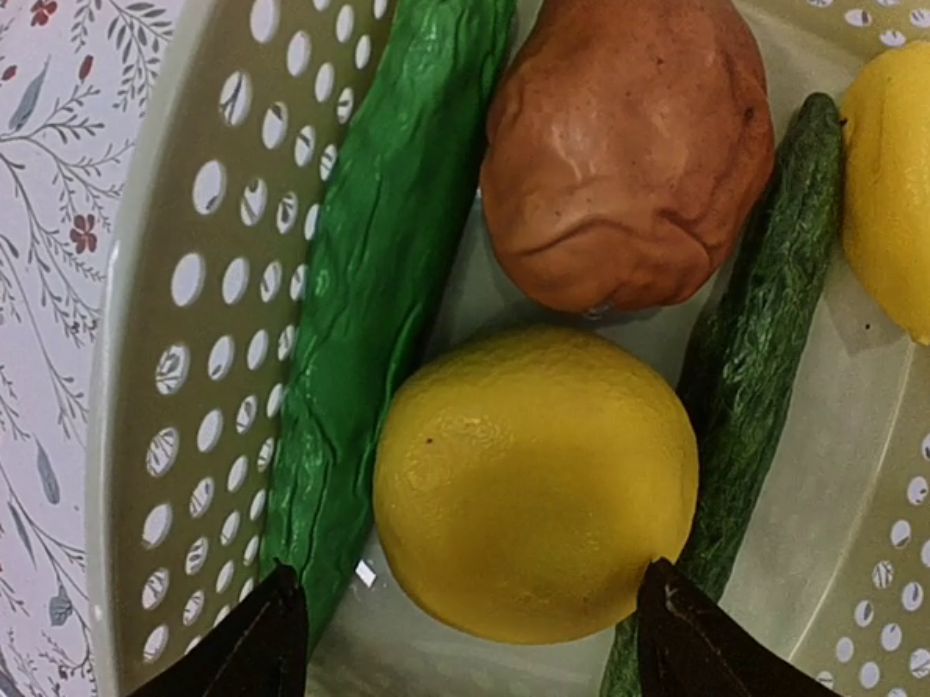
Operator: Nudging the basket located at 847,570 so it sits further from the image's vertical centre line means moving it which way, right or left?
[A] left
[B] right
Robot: [B]
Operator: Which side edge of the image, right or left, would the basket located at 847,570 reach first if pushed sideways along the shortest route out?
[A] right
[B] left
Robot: [A]
